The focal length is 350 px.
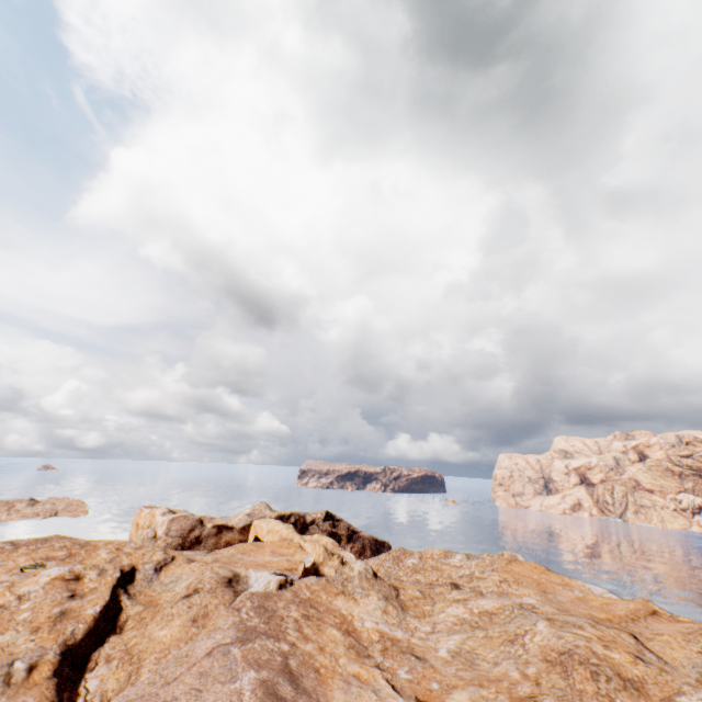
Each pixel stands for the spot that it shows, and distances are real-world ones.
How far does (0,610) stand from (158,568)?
38.9 feet

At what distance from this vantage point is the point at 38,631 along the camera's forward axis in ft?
75.5

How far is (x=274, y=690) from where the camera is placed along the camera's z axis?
16.3 metres

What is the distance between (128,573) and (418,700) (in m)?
29.5

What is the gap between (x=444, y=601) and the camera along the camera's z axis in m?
30.4

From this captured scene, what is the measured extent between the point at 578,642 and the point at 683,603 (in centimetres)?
6853

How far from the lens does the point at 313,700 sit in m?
16.5

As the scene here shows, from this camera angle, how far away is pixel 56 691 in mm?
19172

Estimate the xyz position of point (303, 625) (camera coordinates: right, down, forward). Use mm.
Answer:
(-3199, 18421, 23531)

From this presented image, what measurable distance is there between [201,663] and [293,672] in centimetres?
533

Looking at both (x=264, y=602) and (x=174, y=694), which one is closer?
(x=174, y=694)

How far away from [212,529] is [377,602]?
41057 mm

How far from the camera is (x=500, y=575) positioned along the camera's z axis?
1348 inches

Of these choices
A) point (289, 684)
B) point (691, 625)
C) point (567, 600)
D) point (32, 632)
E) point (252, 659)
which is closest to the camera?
point (289, 684)

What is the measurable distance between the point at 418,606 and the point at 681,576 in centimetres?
8885

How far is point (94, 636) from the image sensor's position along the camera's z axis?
24219 millimetres

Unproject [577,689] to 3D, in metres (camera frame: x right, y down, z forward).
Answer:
(11.73, 17.52, 18.17)

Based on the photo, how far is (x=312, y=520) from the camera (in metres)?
74.2

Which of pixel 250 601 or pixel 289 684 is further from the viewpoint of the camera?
pixel 250 601

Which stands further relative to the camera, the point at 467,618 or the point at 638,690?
the point at 467,618

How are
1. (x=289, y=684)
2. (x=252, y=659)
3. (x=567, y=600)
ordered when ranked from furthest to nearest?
1. (x=567, y=600)
2. (x=252, y=659)
3. (x=289, y=684)

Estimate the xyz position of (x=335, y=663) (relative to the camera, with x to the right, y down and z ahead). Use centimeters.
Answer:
(-90, 1774, 1995)

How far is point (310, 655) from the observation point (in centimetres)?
2008
